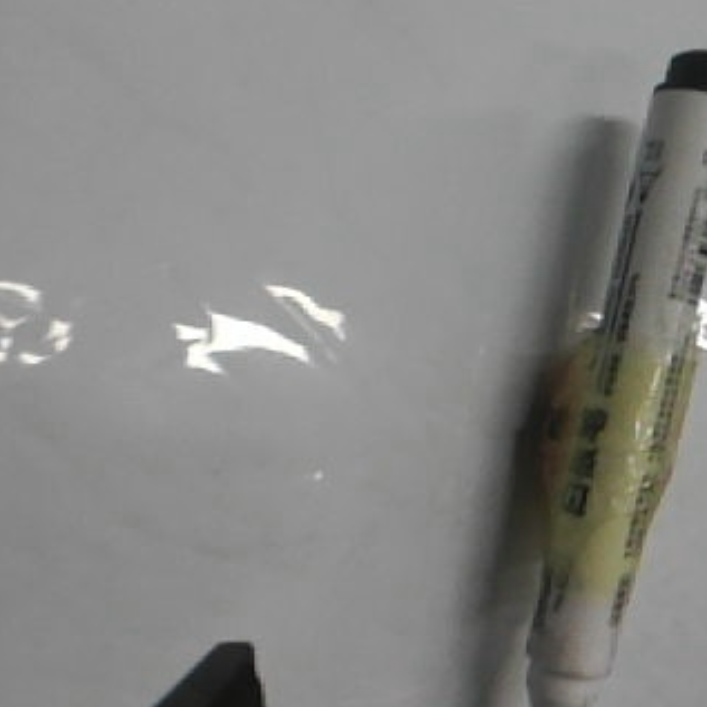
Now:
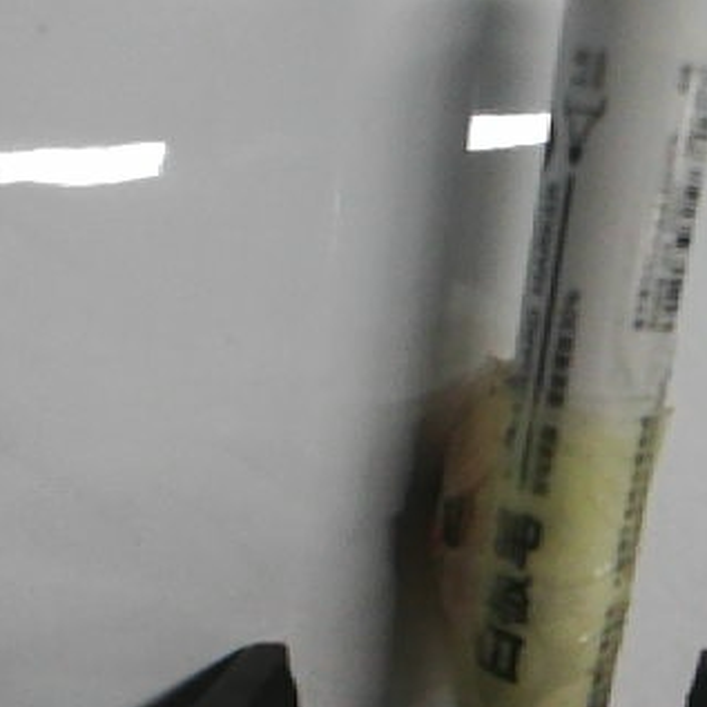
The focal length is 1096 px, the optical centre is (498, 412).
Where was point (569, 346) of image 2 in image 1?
[631, 306]
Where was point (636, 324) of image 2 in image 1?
[671, 295]
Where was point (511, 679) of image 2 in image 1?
[580, 514]
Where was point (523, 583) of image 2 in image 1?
[592, 452]
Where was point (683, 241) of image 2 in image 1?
[703, 252]
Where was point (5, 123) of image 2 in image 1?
[340, 156]
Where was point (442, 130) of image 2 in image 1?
[567, 195]
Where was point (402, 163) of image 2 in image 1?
[543, 209]
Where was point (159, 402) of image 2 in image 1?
[392, 322]
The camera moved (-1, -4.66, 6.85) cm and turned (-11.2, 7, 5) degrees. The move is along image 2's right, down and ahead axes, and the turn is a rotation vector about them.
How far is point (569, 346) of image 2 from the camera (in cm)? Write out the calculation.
Same point in image 1: (631, 306)
Lens distortion: small
Corrected for the turn = (631, 306) rotated by (11.2, -7, -5) degrees = (479, 78)
Disparity in y = 78 − 346 = -268 px
Pixels from centre = 78 − 412 = -334 px
Depth = (focal length × move down − pixels from centre × move ahead) ÷ disparity = (1096 × (-4.66) − (-334) × 6.85) ÷ (-268) = (-5107.36 − (-2287.9)) ÷ (-268) = -2819.46 ÷ (-268) = 10.5 cm
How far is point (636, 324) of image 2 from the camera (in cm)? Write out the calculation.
Same point in image 1: (671, 295)
Lens distortion: small
Corrected for the turn = (671, 295) rotated by (11.2, -7, -5) degrees = (519, 64)
Disparity in y = 64 − 324 = -260 px
Pixels from centre = 64 − 412 = -348 px
Depth = (focal length × move down − pixels from centre × move ahead) ÷ disparity = (1096 × (-4.66) − (-348) × 6.85) ÷ (-260) = (-5107.36 − (-2383.8)) ÷ (-260) = -2723.56 ÷ (-260) = 10.5 cm
